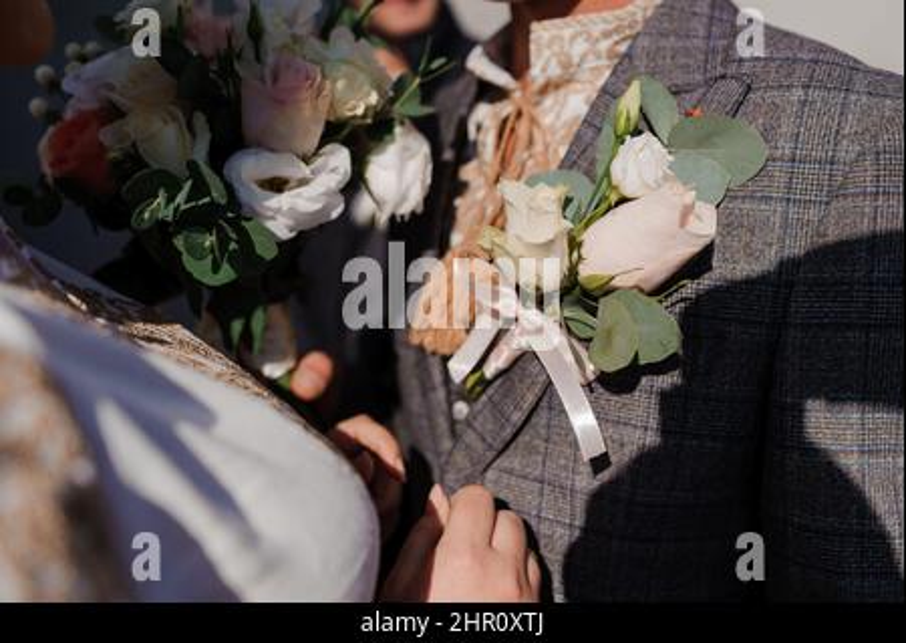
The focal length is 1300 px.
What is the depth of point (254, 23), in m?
0.535
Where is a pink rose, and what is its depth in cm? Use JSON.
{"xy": [649, 238], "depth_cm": 49.8}
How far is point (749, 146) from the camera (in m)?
0.528
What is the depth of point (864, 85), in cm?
52.7
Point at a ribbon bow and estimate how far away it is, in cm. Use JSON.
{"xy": [546, 351], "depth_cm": 53.3}
